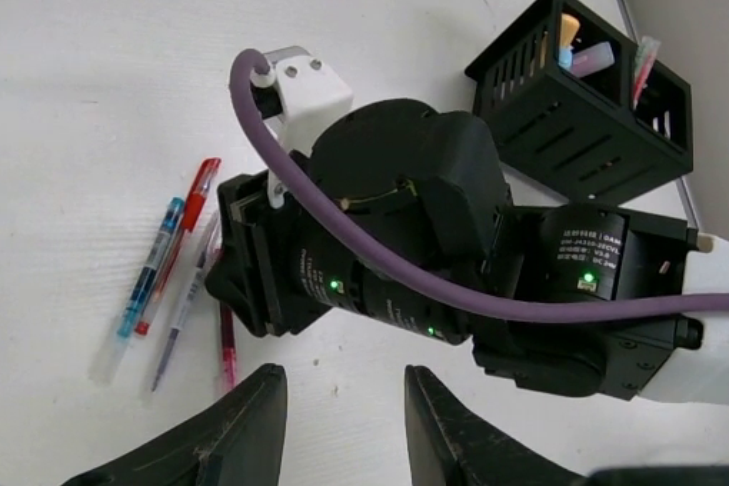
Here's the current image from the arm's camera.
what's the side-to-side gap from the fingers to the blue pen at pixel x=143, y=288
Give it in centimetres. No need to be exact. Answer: left 15 centimetres
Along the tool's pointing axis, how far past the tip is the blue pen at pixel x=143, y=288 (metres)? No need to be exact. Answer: 0.17 metres
